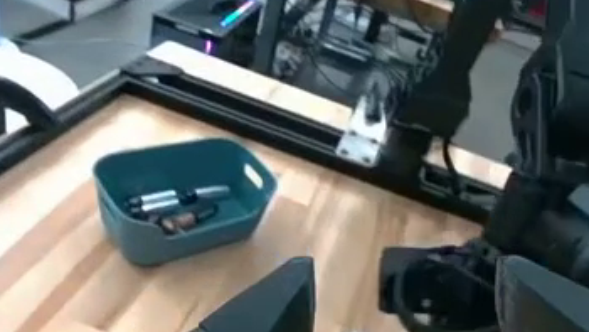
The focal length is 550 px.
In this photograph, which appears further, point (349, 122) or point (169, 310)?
point (349, 122)

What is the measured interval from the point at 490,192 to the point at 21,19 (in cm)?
282.5

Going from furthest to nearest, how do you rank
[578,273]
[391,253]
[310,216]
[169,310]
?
[310,216], [169,310], [391,253], [578,273]

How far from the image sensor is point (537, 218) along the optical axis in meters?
0.298

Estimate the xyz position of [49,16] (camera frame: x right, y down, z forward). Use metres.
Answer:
(-1.239, -0.764, 2.991)

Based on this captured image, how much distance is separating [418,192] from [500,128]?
278.5 cm

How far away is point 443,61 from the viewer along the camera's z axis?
0.579 meters

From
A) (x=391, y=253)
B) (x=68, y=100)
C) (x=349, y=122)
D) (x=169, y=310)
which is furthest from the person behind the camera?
(x=349, y=122)

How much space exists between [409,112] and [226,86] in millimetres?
273

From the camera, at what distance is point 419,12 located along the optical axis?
1593mm

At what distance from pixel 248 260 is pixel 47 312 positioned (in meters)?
0.173

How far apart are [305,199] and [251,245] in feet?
0.349

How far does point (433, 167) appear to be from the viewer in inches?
27.95

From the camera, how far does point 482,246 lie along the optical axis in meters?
0.346

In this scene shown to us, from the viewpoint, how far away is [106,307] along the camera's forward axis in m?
0.455

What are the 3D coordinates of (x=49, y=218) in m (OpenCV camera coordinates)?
(-0.220, 0.048, 0.524)

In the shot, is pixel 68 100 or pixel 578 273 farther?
pixel 68 100

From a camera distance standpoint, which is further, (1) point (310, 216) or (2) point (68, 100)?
(2) point (68, 100)

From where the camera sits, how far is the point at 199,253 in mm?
526

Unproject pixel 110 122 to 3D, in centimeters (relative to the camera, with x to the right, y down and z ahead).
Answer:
(-21.4, -5.1, 67.6)

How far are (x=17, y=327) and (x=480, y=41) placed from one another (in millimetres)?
486

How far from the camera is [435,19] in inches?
62.33

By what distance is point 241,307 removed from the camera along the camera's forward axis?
0.081 metres
